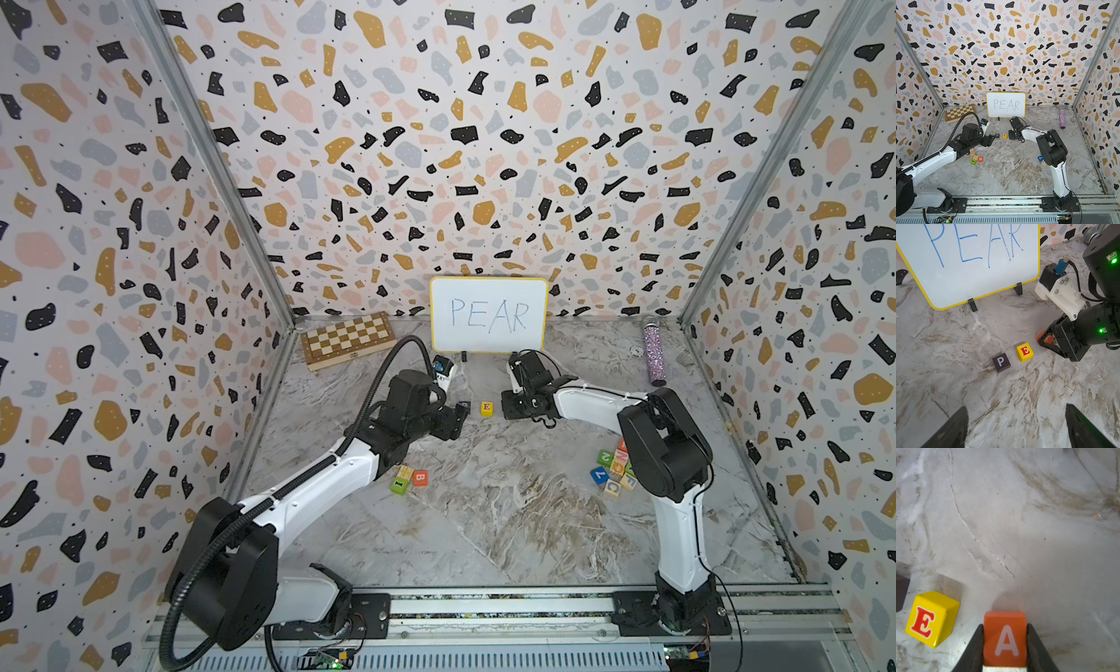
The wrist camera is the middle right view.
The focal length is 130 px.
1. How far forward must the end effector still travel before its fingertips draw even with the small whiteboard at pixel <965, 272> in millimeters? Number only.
258
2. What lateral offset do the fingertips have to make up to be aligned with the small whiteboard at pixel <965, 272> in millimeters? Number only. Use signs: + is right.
-119
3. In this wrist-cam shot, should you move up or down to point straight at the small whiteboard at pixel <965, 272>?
up
